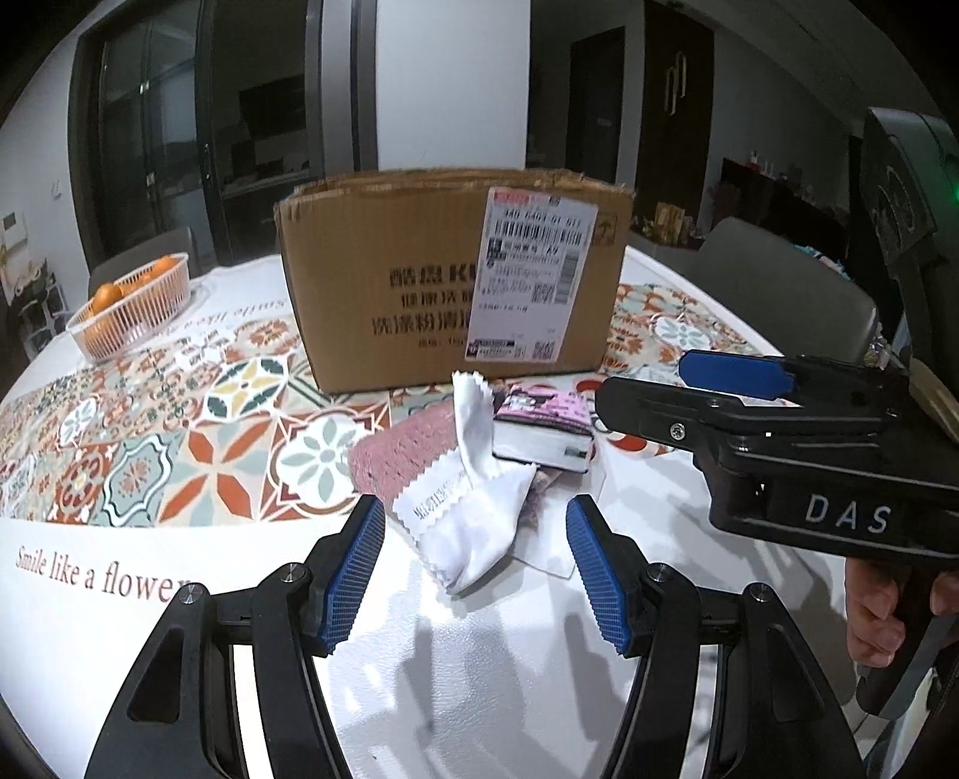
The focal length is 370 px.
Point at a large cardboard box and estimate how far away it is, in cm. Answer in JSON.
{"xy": [418, 277], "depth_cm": 21.8}
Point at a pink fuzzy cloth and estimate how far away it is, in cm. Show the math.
Pixel: (391, 458)
Edges: (358, 490), (452, 401)
Span in the image = sqrt((452 - 358)**2 + (490 - 401)**2) = 129 px
Actual span ~ 6.9 cm
Depth = focal length * actual span / span in the image = 370 * 6.9 / 129 = 19.8 cm
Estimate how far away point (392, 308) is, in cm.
22.9
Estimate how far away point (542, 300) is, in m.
0.244
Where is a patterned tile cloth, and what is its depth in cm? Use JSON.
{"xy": [217, 428], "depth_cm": 24.1}
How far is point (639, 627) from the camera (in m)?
0.063
